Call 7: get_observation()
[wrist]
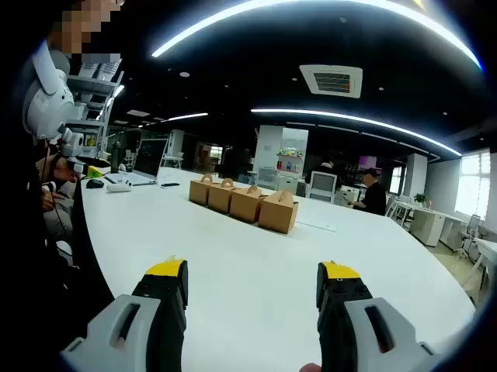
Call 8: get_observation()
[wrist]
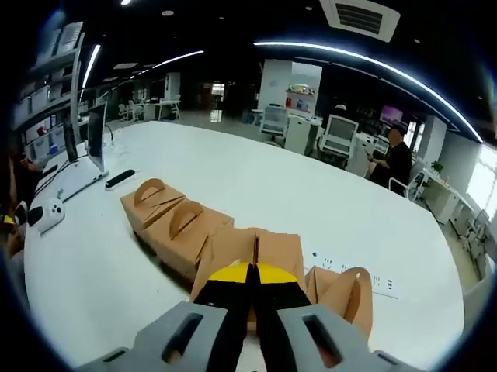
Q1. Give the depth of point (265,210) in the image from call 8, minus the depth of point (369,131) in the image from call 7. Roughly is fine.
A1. -3406 millimeters.

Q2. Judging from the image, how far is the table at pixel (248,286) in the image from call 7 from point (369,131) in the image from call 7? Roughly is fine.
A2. 5341 millimeters.

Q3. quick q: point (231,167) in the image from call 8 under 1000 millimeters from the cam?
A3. Yes.

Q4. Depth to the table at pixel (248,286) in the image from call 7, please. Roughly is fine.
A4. 221 millimeters.

